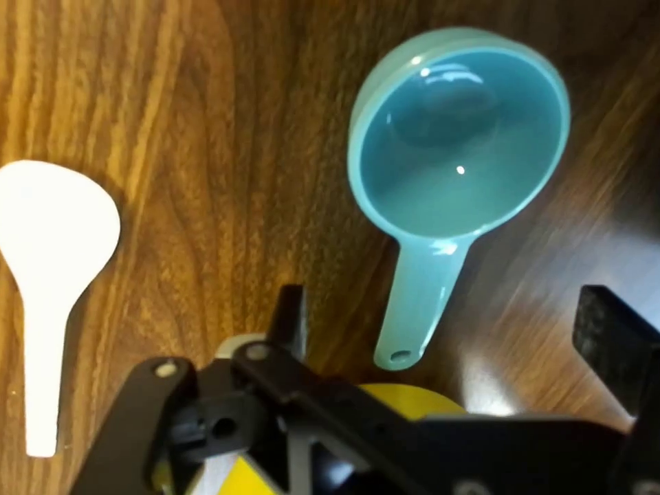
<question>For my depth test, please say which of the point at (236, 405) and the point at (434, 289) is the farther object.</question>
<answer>the point at (434, 289)</answer>
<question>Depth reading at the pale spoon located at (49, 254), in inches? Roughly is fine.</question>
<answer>about 7 inches</answer>
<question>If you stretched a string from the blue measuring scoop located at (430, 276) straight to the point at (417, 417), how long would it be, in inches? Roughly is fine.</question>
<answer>about 2 inches</answer>
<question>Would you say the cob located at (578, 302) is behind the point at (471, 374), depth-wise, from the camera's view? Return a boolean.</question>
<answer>can't see any cob</answer>
